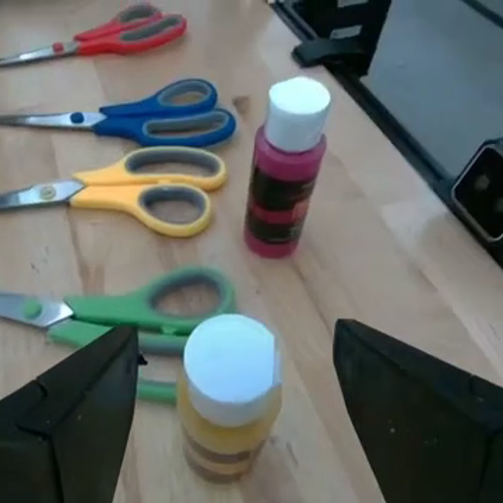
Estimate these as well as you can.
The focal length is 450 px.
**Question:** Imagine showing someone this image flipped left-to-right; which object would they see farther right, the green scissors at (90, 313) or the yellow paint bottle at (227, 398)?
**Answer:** the green scissors

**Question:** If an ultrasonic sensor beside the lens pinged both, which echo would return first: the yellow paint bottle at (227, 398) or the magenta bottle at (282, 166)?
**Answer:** the yellow paint bottle

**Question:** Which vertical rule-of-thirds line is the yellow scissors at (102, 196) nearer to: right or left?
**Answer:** left

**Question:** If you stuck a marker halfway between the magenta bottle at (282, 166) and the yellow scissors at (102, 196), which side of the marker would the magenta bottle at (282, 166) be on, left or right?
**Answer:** right

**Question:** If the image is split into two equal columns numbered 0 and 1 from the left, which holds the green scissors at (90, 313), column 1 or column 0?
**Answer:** column 0

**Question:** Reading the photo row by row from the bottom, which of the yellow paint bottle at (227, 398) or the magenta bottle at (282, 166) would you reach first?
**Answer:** the yellow paint bottle

